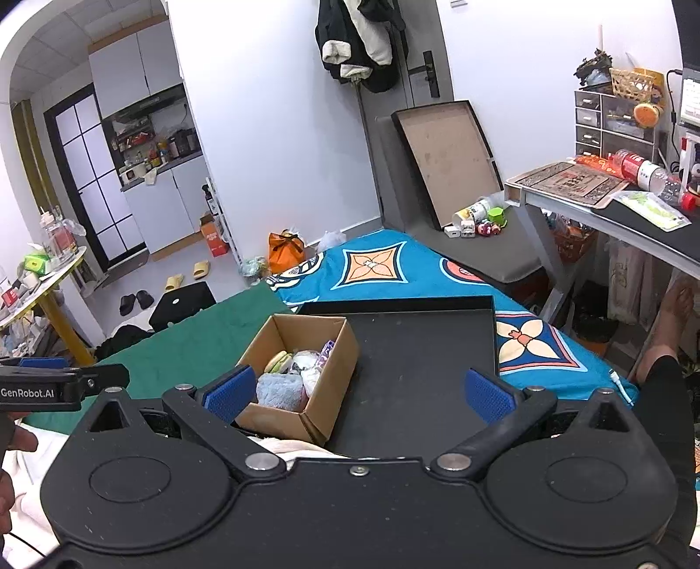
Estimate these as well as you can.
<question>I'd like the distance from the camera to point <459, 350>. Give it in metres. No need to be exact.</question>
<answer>0.53 m.</answer>
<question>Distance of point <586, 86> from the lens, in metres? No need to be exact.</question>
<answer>0.51 m.</answer>
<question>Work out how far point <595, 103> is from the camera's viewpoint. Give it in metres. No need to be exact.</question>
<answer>0.50 m.</answer>
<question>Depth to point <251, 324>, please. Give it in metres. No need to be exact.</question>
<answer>0.74 m.</answer>
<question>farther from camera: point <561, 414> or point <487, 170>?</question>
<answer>Point <487, 170>.</answer>
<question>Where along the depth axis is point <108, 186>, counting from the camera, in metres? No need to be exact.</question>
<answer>2.35 m.</answer>
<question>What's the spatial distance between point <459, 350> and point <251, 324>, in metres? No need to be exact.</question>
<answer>0.47 m.</answer>
